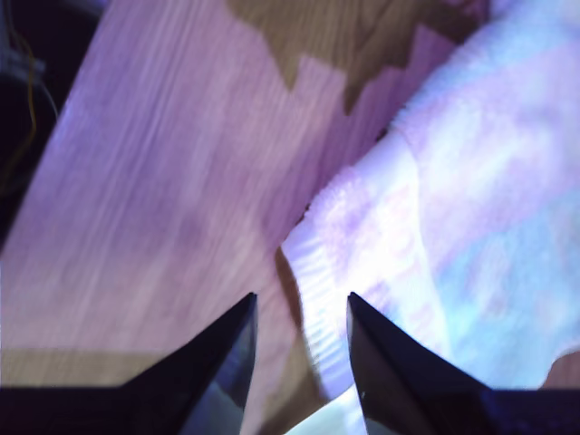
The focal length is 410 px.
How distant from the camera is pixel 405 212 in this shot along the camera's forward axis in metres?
0.17

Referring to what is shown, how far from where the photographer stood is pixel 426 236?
183 mm

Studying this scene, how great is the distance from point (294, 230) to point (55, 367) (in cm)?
8.9

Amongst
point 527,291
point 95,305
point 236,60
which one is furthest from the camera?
point 527,291

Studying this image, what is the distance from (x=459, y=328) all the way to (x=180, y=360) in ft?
0.47

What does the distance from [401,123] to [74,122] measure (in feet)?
0.42

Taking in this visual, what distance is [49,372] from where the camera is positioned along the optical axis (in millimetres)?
126

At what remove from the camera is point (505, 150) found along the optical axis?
0.676ft

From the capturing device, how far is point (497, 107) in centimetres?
20.4

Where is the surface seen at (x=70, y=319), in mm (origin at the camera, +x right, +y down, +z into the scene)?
(-71, 31, 129)

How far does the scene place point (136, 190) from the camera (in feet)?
0.47

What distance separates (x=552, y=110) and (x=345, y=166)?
12.9cm

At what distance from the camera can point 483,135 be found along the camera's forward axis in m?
0.20

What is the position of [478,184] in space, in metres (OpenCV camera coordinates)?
(0.088, -0.017, 0.198)

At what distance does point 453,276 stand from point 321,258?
2.97 inches

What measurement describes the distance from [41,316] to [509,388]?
7.89 inches

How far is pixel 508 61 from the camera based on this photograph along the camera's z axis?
0.691 feet

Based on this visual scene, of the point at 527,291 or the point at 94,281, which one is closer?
the point at 94,281

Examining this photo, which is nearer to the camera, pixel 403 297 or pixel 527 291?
pixel 403 297

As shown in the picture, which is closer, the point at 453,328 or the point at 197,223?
the point at 197,223

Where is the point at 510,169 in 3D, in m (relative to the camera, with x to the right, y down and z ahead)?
(0.108, -0.025, 0.208)

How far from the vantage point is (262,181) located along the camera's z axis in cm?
16.4

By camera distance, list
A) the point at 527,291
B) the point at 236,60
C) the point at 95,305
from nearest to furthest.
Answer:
the point at 95,305, the point at 236,60, the point at 527,291
